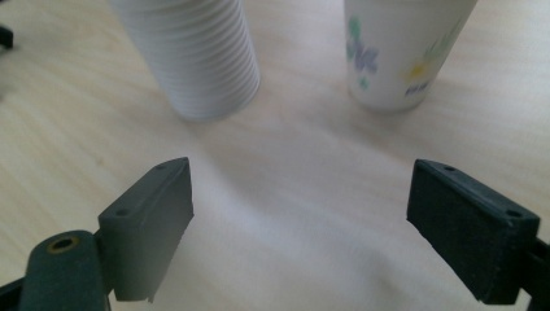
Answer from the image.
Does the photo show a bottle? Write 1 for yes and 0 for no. 0
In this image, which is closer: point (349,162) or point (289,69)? point (349,162)
